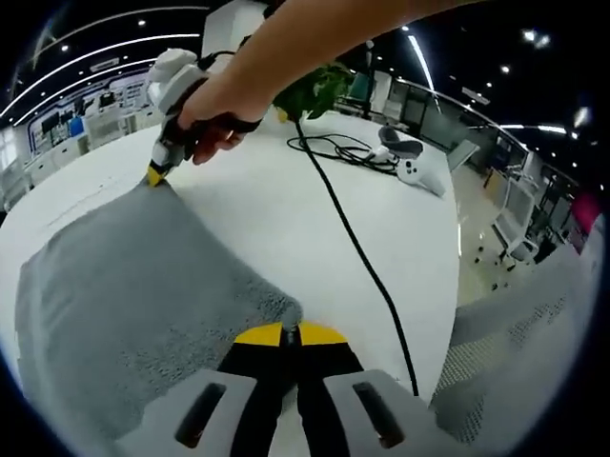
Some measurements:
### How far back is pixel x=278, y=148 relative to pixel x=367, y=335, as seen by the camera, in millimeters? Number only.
321

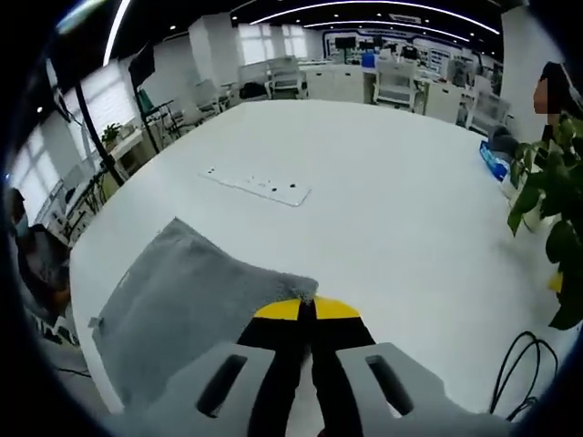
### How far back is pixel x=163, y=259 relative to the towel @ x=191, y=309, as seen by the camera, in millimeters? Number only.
63

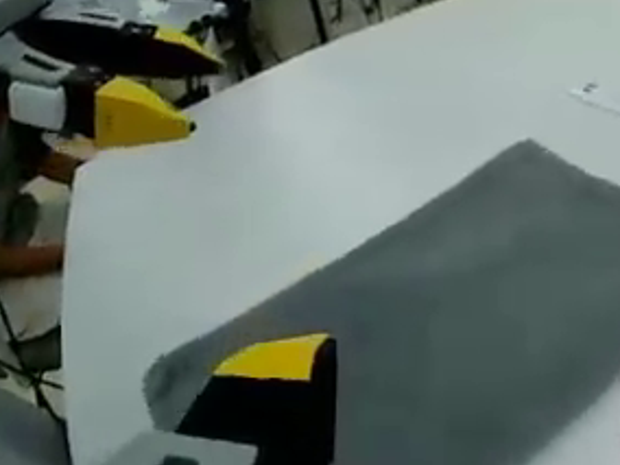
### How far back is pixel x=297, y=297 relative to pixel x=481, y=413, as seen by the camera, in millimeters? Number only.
118

